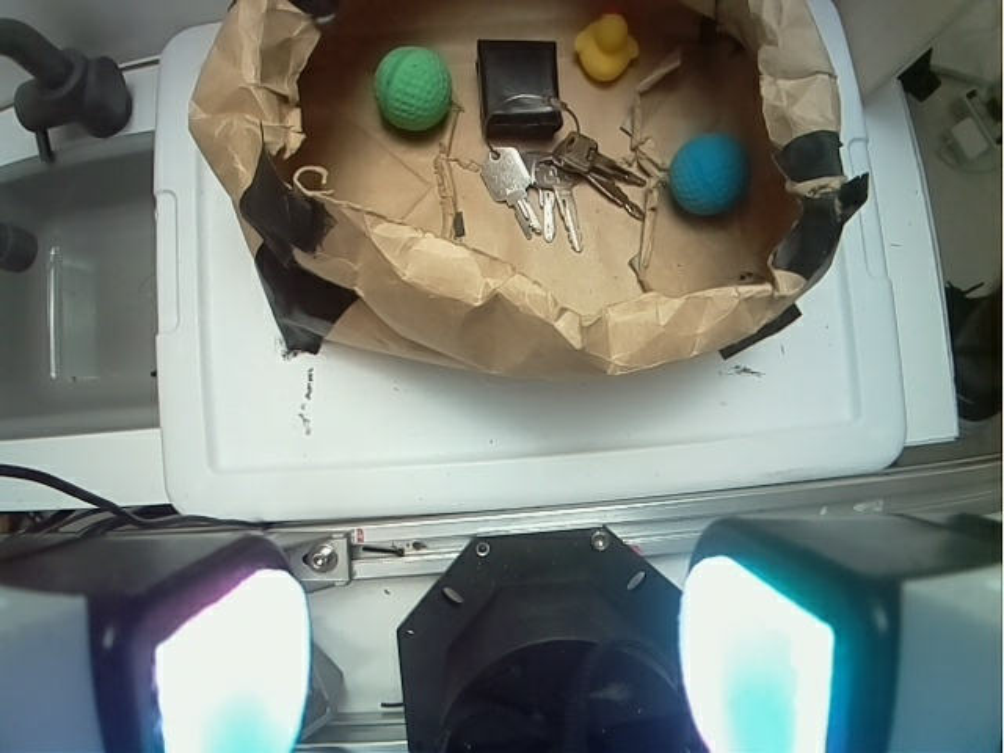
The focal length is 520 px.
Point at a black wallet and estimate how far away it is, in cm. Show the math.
Location: (518, 82)
Endpoints: (518, 41), (521, 139)
Size in pixels = √((521 − 518)² + (139 − 41)²) = 98 px
Real size ≈ 5.1 cm
Depth = focal length × real size ÷ size in pixels = 520 × 5.1 ÷ 98 = 27.1 cm
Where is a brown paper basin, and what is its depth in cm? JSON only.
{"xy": [469, 306], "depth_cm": 17.6}
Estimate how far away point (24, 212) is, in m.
0.294
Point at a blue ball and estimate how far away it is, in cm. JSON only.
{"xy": [706, 174], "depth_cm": 25.4}
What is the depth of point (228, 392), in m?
0.283
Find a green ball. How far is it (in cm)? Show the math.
Location: (411, 88)
Endpoints: (413, 46), (413, 132)
Size in pixels = 132 − 46 = 86 px
Real size ≈ 4.2 cm
Depth = focal length × real size ÷ size in pixels = 520 × 4.2 ÷ 86 = 25.4 cm
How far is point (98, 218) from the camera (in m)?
0.292
